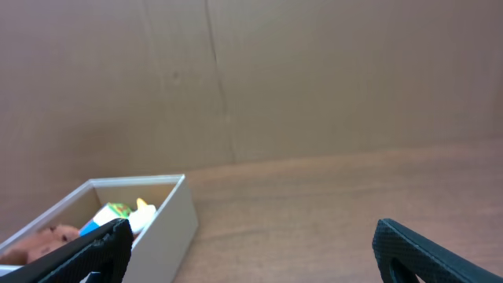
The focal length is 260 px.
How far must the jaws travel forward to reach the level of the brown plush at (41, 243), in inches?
6.1 in
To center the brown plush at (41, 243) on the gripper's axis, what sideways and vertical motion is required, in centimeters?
left: 25.5 cm, then down: 17.1 cm
